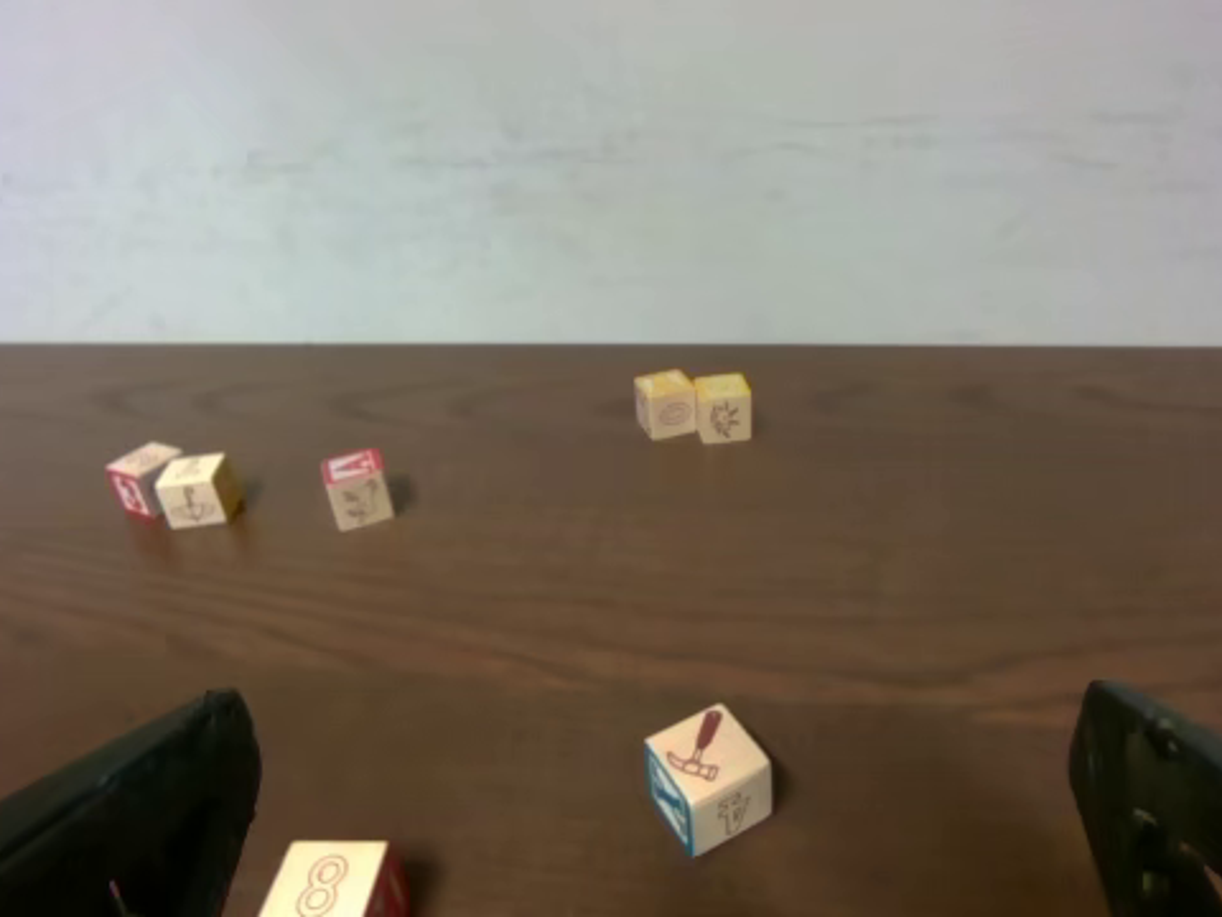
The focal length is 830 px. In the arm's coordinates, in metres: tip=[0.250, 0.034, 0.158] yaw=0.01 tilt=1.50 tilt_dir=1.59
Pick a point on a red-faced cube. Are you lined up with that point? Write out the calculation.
Red-faced cube: at (136, 469)
Where the gripper would land if lowered straight down: below the picture
Offset right in the picture ≈ -0.289 m
Offset up in the picture ≈ 0.315 m
Picture right, in the arm's axes = (cos(yaw), sin(yaw)) = (cos(0.01), sin(0.01)) = (1.000, 0.010)
Picture up, in the arm's axes = (-sin(yaw), cos(yaw)) = (-0.010, 1.000)
Move = offset right * picture right + offset up * picture up = -0.289 * (1.000, 0.010) + 0.315 * (-0.010, 1.000) = (-0.292, 0.312) m
New position = tip + move = (0.250, 0.034) + (-0.292, 0.312) = (-0.042, 0.346) m
Distance to move = sqrt((-0.292)^2 + 0.312^2) = 0.427 m
Lined up (within 0.02 m)? 0.427 >= 0.02, so no
